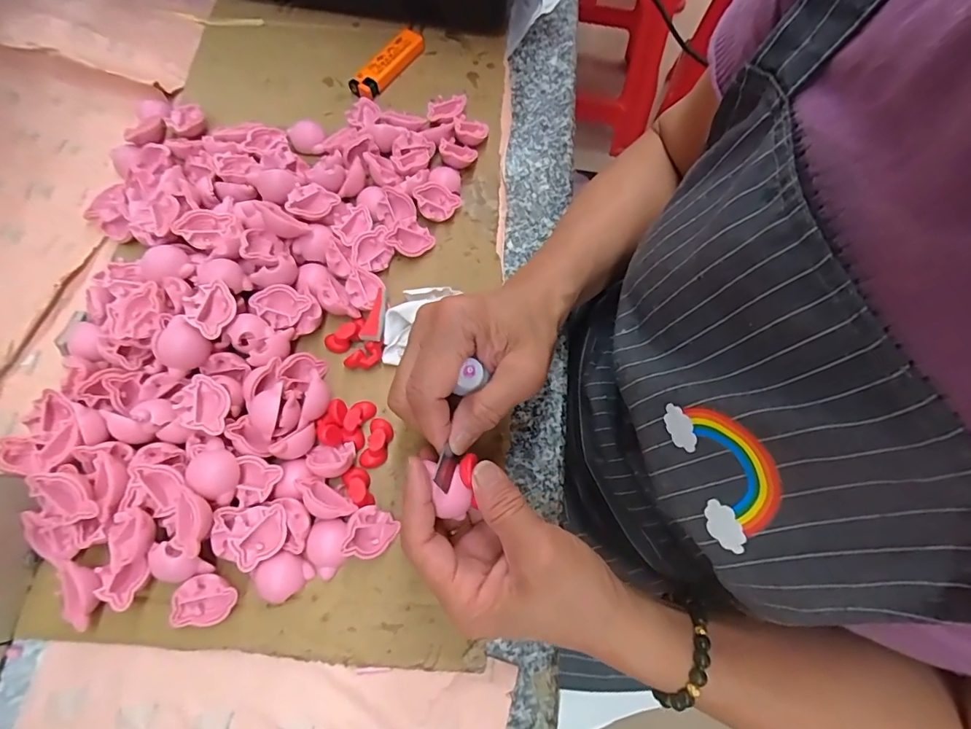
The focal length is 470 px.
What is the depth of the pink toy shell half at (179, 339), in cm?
28.9
